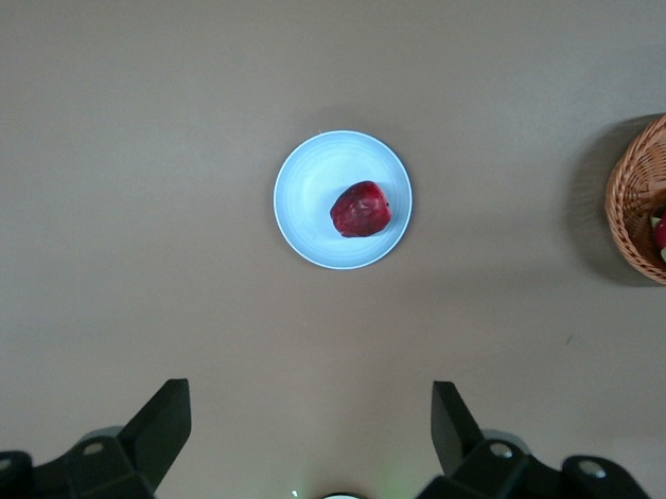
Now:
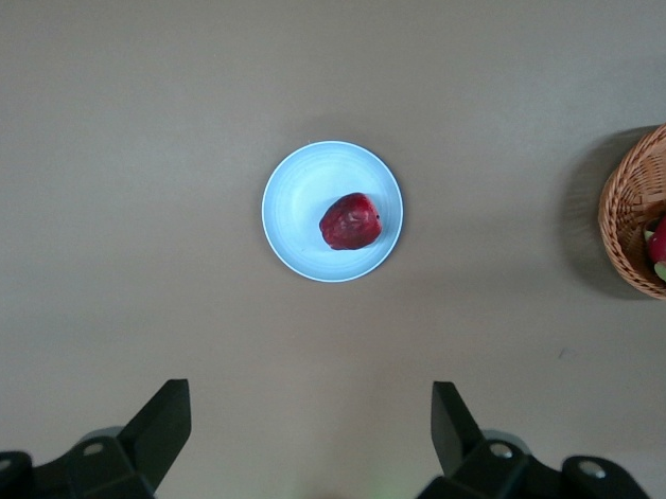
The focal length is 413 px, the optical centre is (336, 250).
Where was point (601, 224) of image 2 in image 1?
[608, 210]
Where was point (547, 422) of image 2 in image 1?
[555, 407]
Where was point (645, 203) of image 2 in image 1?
[651, 191]
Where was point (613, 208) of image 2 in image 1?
[620, 194]
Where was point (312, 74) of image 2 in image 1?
[322, 65]
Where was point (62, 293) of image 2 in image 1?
[78, 282]
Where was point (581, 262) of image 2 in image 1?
[588, 249]
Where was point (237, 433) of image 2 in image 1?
[248, 419]
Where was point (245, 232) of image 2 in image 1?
[257, 221]
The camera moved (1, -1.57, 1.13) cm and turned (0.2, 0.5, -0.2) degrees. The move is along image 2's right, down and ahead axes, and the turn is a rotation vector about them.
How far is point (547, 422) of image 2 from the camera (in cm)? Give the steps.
In image 1: (555, 407)
Lens distortion: small
Without the rotation = (555, 407) rotated by (-0.2, -0.5, 0.2) degrees = (550, 409)
Disparity in y = 409 − 422 = -13 px
Pixels from centre = 409 − 250 = 159 px
Depth = (focal length × move down − pixels from centre × move ahead) / disparity = (413 × (-1.57) − 159 × 1.13) / (-13) = (-648.41 − 179.67) / (-13) = -828.08 / (-13) = 63.7 cm
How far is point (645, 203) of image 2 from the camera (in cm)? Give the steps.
In image 1: (651, 191)
Lens distortion: small
Without the rotation = (651, 191) rotated by (-0.2, -0.5, 0.2) degrees = (645, 194)
Disparity in y = 194 − 203 = -9 px, too small to triangulate
Depth by eye ≈ 57.0 cm
